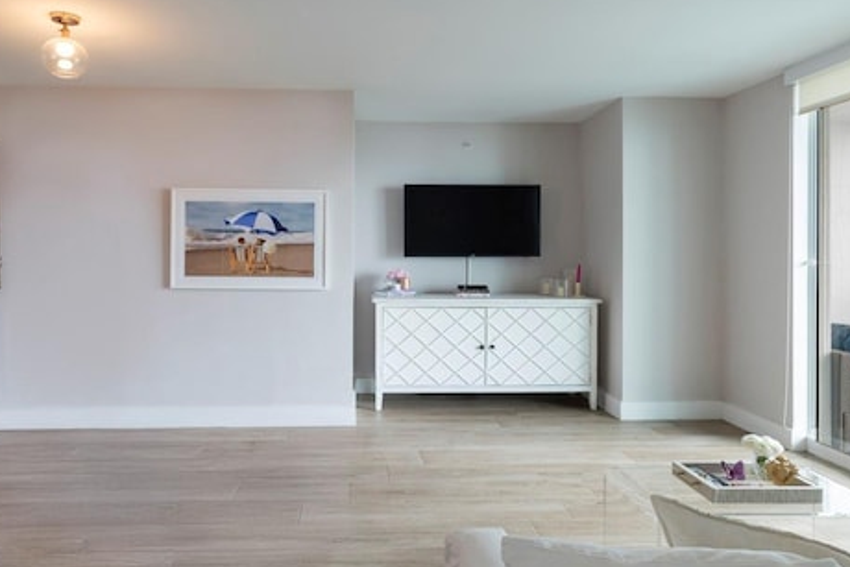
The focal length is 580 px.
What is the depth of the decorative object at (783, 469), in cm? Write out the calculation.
Opposite edges: (762, 468), (798, 468)
True size ≈ 13.6 cm
Size in the image = 798 - 762 = 36 px
Distance from the camera = focal length · true size / size in the image = 580 · 13.6 / 36 = 219.1 cm
